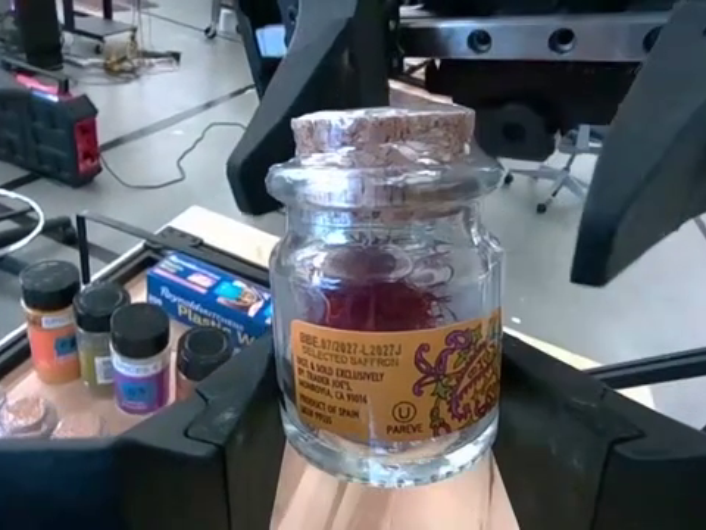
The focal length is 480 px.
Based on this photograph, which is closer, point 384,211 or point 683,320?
point 384,211

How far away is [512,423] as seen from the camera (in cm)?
8.4

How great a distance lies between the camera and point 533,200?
2875mm

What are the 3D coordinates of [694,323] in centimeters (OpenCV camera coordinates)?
(152.2, 25.9, 214.6)

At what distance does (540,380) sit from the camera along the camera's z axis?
0.254 ft

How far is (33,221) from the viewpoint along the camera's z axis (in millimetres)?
1783

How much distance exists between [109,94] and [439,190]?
3517 mm

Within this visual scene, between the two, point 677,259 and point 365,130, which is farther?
point 677,259

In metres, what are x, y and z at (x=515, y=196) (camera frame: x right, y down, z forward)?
(0.971, -0.410, 2.880)

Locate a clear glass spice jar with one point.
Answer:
[387, 317]

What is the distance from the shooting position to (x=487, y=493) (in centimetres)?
49.5

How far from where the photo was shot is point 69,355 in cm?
41.9

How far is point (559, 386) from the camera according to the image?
7.5 centimetres

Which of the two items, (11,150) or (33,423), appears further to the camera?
(11,150)

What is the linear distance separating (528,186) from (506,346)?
319.3cm

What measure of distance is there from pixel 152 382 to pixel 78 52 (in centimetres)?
360.2

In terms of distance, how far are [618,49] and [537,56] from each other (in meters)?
0.018

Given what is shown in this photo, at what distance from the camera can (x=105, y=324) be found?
384 mm
